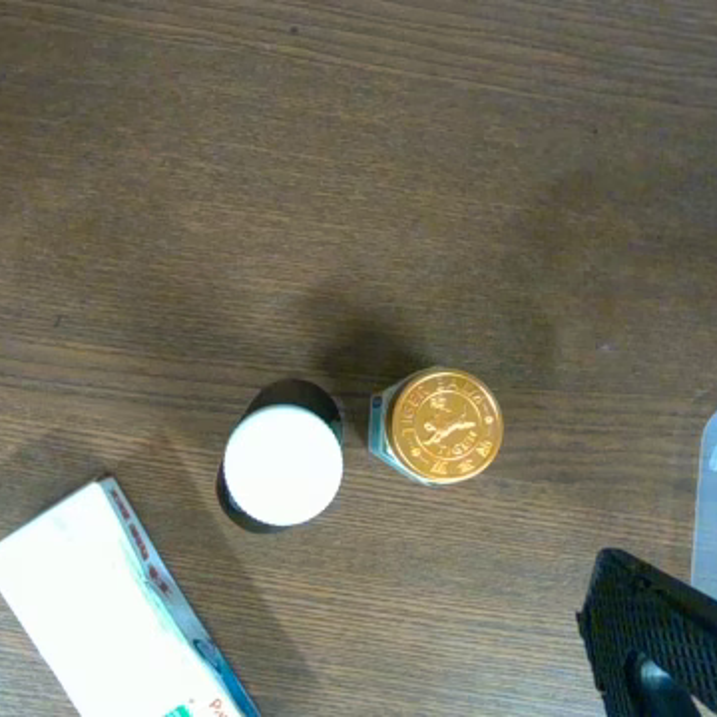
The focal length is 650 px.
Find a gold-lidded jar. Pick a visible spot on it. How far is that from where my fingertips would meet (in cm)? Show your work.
Where the fingertips would meet: at (273, 589), depth ~ 9.5 cm
Gold-lidded jar: at (433, 411), depth ~ 22.1 cm
Forward = object depth - fingertip depth = 22.1 - 9.5 = 12.6 cm
Right of the fingertips ~ 5.3 cm
Down from the fingertips ~ -1.6 cm
Distance = sqrt(forward**2 + right**2 + down**2) = sqrt(12.6**2 + 5.3**2 + (-1.6)**2) = 13.8 cm
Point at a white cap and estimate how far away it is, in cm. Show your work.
Position in the image: (283, 455)
Opposite edges: (282, 405), (282, 524)
Size in pixels = 524 - 405 = 119 px
Physical size ~ 3.1 cm
Depth = focal length * physical size / size in pixels = 650 * 3.1 / 119 = 16.9 cm
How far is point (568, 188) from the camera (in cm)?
28.6
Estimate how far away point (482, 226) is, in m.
0.284
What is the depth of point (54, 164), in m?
0.285
